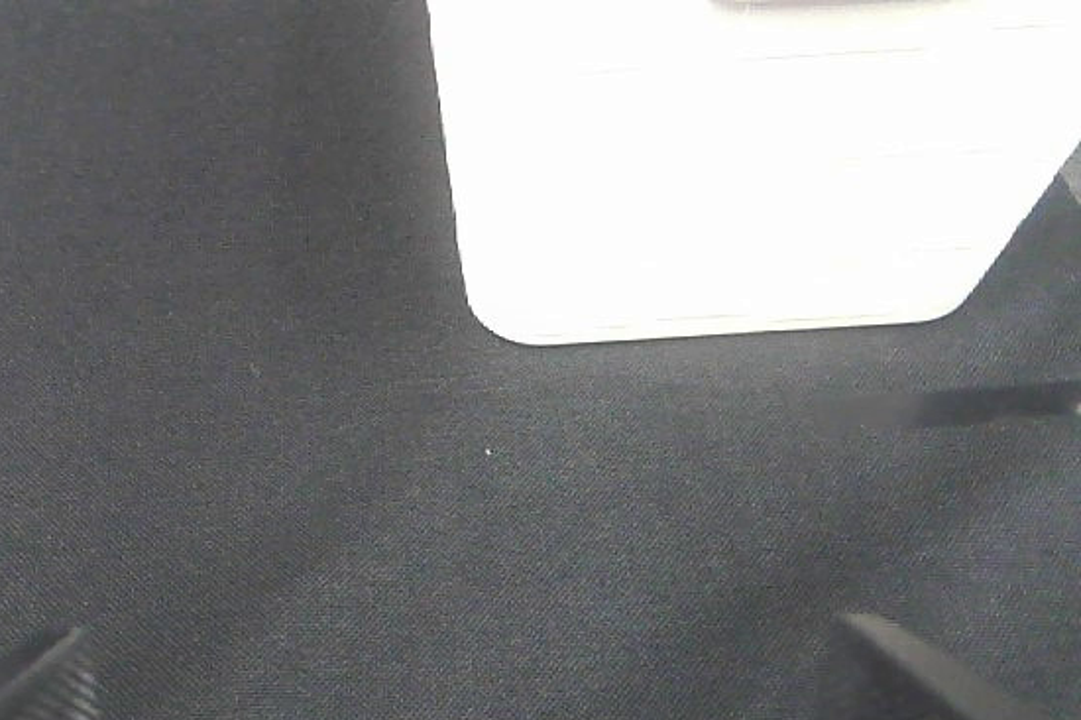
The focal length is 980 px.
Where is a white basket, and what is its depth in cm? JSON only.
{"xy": [728, 176], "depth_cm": 34.1}
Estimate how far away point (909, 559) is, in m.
0.37
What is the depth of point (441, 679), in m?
0.35
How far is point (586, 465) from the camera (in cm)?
39.5
